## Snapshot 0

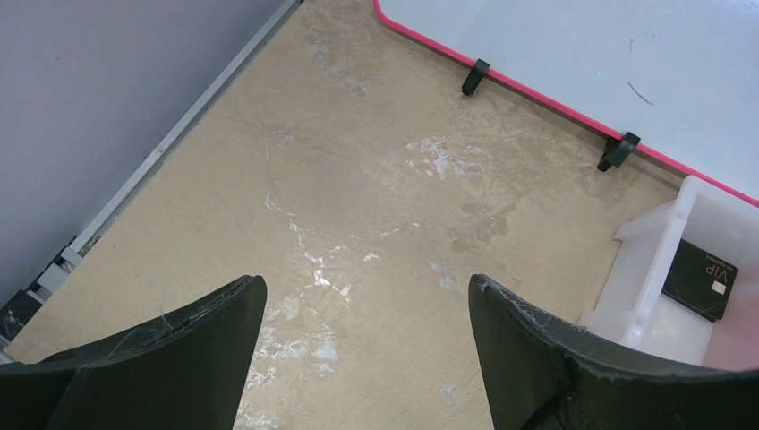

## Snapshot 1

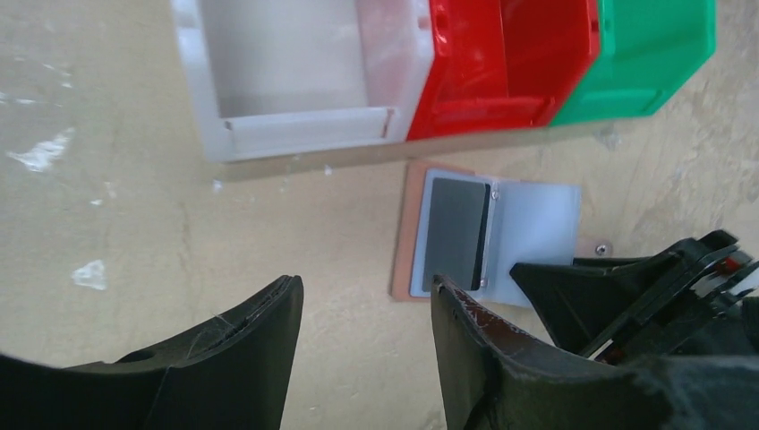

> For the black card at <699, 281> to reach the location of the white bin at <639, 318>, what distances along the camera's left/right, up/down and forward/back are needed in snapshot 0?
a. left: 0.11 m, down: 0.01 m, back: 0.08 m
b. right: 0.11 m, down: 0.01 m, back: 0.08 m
a.
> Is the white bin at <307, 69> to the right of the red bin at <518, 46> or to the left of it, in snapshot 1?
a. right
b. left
b.
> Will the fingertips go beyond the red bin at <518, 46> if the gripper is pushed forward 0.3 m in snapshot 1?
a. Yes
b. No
a.
